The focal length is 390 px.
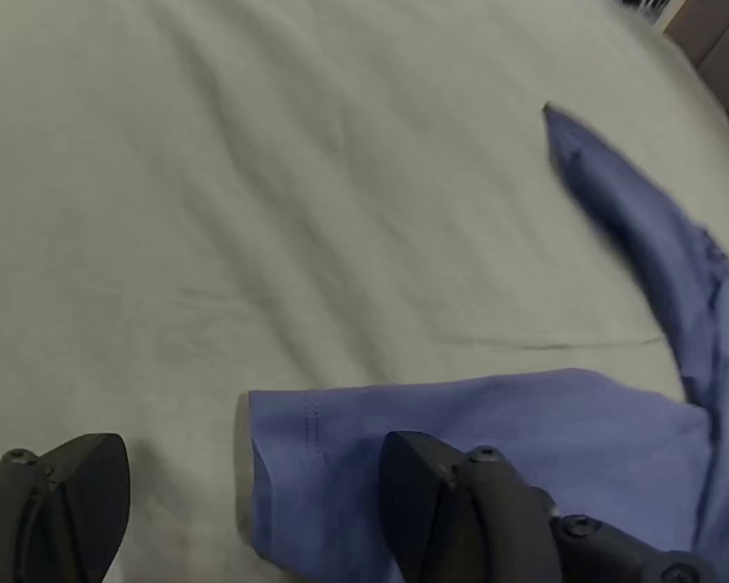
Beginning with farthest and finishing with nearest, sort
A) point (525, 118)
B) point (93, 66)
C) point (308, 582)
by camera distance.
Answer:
point (525, 118), point (93, 66), point (308, 582)

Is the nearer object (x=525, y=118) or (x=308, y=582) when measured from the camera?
(x=308, y=582)

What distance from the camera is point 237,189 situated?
146 mm

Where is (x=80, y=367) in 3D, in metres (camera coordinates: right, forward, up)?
(-0.090, 0.101, -0.027)

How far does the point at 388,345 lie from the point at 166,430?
0.083m

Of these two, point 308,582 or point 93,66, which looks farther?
point 93,66

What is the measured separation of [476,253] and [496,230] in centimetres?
2.1

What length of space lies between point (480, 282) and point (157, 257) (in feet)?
0.439

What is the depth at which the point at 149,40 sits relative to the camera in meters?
0.163

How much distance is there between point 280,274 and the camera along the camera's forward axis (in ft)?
0.459

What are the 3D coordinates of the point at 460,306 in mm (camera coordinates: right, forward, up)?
(40, 163, -7)

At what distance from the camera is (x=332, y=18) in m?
0.220

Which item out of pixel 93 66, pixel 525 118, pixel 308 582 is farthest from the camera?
pixel 525 118

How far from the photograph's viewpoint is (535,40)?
0.317 m

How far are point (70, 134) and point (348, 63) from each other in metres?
0.157

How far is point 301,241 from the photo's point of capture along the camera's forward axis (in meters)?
0.148

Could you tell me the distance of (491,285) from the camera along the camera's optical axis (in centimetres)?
17.4

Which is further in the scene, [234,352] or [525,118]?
[525,118]

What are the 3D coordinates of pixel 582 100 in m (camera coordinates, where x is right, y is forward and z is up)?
(0.208, 0.297, 0.161)

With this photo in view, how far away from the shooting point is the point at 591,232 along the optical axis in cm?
22.1

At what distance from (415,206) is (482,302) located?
5.2 cm

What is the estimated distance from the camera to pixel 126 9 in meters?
0.168

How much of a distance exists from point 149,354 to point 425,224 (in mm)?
124
